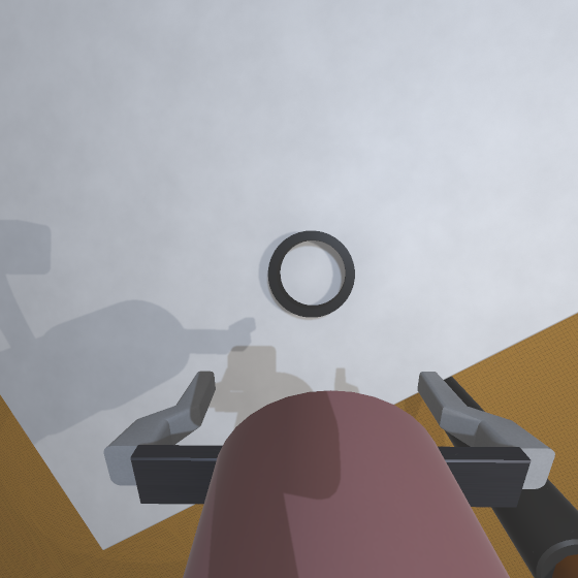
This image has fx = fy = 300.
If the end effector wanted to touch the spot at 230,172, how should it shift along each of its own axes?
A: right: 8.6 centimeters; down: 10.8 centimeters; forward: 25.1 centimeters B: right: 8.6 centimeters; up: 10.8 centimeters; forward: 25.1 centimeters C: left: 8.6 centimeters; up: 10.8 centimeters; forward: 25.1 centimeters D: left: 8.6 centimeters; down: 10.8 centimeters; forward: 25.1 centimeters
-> C: left: 8.6 centimeters; up: 10.8 centimeters; forward: 25.1 centimeters
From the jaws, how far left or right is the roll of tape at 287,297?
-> left: 1.9 centimeters
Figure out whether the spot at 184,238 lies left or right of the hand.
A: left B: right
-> A: left
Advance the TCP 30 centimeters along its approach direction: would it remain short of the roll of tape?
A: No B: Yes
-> A: No
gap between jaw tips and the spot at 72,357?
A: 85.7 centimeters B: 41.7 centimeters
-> B: 41.7 centimeters
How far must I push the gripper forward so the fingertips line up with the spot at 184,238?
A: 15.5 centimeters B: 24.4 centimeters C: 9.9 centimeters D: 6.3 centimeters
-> B: 24.4 centimeters
